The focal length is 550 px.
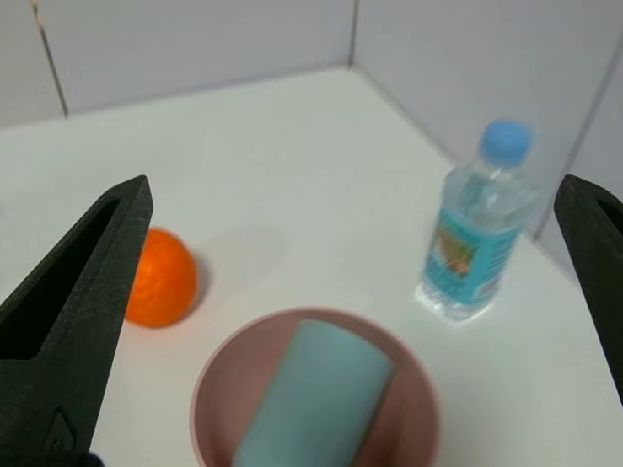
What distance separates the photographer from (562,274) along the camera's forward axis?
531mm

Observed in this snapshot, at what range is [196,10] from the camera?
67.4cm

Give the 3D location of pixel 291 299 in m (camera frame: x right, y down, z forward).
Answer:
(-0.018, 0.059, 0.492)

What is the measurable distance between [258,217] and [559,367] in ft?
1.022

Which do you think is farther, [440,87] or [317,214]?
[440,87]

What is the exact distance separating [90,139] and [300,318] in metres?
0.413

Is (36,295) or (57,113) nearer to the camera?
(36,295)

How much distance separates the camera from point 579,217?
11.1 centimetres

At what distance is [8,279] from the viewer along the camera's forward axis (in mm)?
492

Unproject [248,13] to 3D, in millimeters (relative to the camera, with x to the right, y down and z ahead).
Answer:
(-83, -290, 707)

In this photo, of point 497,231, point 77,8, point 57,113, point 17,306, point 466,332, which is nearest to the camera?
point 17,306

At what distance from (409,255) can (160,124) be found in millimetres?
364

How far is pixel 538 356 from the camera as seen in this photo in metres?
0.461

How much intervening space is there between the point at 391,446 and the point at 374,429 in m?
0.019

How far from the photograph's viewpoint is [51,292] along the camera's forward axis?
0.288ft

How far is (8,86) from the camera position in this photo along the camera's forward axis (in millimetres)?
633

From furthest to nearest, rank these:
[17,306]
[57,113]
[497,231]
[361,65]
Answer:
[361,65] → [57,113] → [497,231] → [17,306]

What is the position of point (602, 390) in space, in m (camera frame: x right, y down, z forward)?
(0.231, 0.125, 0.439)

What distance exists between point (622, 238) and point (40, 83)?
0.693 metres

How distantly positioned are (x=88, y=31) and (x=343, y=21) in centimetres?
35.1

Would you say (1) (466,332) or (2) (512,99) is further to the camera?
(2) (512,99)

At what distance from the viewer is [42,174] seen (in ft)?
1.986

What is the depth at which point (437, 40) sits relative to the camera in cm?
62.6
